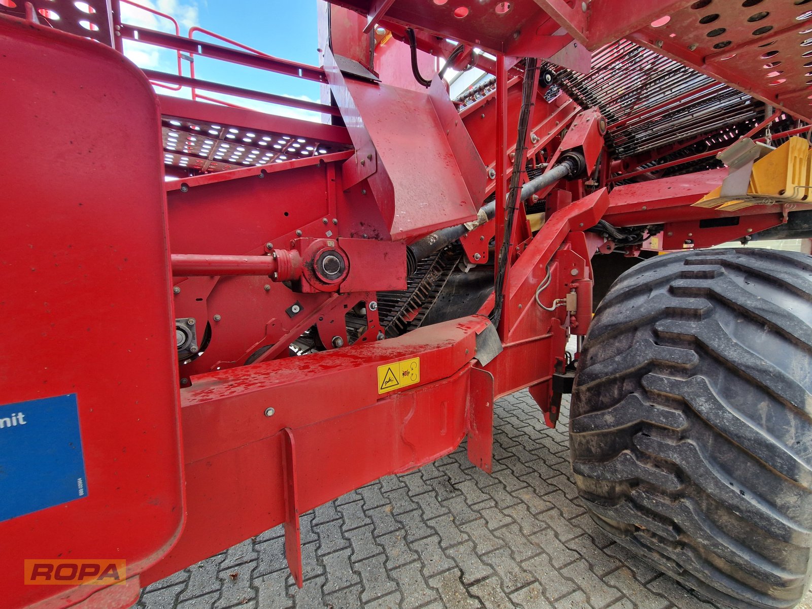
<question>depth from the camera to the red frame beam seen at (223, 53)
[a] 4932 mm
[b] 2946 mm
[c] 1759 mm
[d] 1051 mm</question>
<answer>[c] 1759 mm</answer>
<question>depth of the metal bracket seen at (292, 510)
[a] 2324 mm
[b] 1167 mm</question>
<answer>[b] 1167 mm</answer>
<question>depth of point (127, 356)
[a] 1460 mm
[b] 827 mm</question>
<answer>[b] 827 mm</answer>
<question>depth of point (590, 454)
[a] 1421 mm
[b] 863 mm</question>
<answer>[a] 1421 mm</answer>
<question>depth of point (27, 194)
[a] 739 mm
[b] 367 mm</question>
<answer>[a] 739 mm</answer>
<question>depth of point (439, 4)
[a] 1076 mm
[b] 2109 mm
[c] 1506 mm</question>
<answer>[a] 1076 mm</answer>
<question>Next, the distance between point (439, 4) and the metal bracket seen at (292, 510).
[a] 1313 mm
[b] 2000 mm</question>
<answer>[a] 1313 mm</answer>
